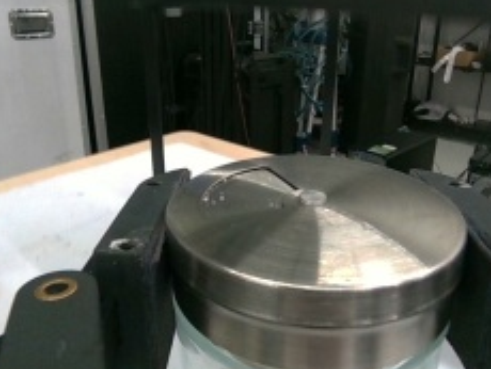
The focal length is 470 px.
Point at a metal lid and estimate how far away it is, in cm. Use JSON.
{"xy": [317, 239], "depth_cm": 7.4}
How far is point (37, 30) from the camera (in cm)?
174.4
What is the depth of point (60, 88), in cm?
186.0
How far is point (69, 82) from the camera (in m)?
1.88
